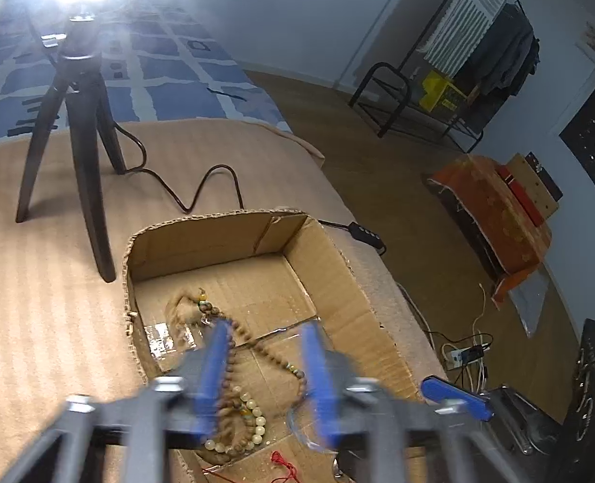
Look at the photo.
Assess if pixel (324, 384) is at a larger distance from the camera than pixel (183, 113). Return JSON.
Answer: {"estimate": false}
I need to know: is pixel (107, 18) over 30 cm from the camera? Return JSON.
Answer: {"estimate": true}
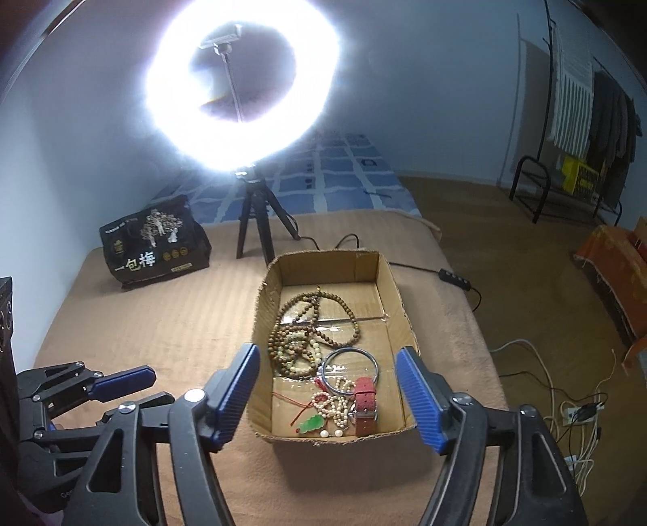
Assess if pixel (178, 363) is at a larger distance from the camera than pixel (302, 228). Return JSON.
Answer: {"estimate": false}
I need to know: is pixel (390, 290) over 70 cm from the camera? Return JSON.
Answer: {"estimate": false}
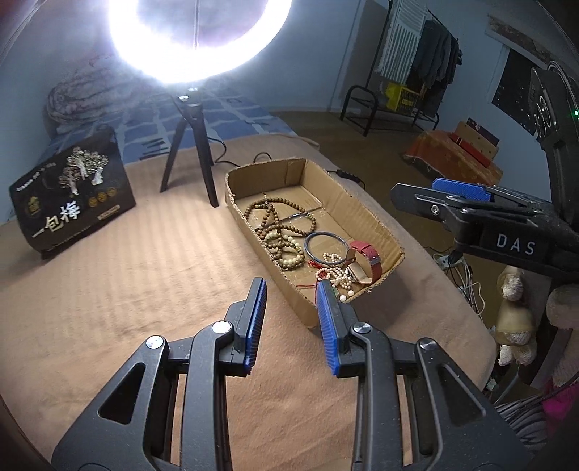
Assess if pixel (324, 40) is at a larger distance from the camera than pixel (205, 152). Return JSON.
Answer: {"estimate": true}
I need to know: is pixel (479, 238) over 4 cm from the camera? Return JSON.
Answer: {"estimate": true}
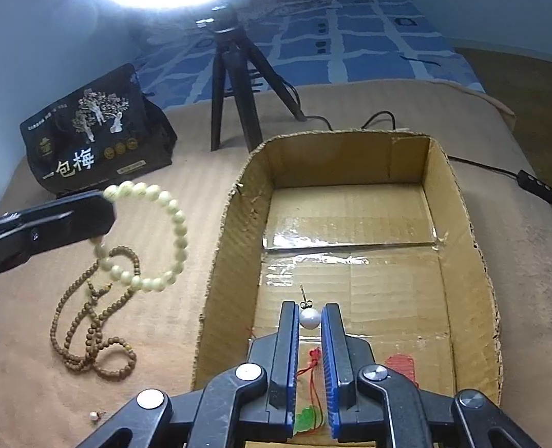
Assess if pixel (380, 51) is at a larger distance from the camera than pixel (507, 112). Return JSON.
Answer: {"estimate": true}
I need to know: is pixel (372, 233) over 40 cm from the camera? Return JSON.
Answer: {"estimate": false}
